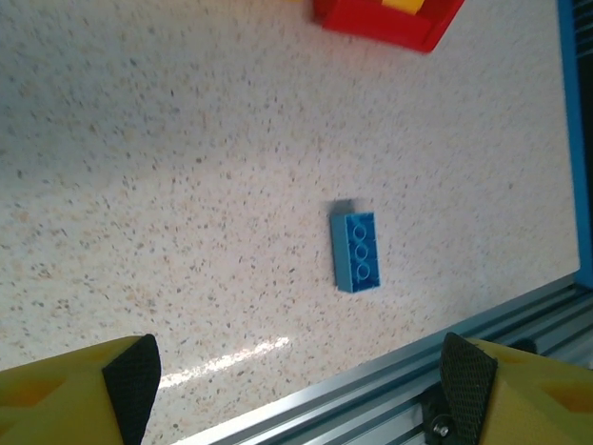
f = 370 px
Which one is deeper in the image, pixel (346, 401) or pixel (185, 153)? -> Pixel (346, 401)
Can you tell me which is farther away, pixel (369, 308) or pixel (243, 347)? -> Pixel (369, 308)
How far from the camera would you say pixel (266, 268) is? A rough figure will do. -> 29 cm
Which has the lower depth value, pixel (412, 428) or pixel (67, 179)? -> Pixel (67, 179)
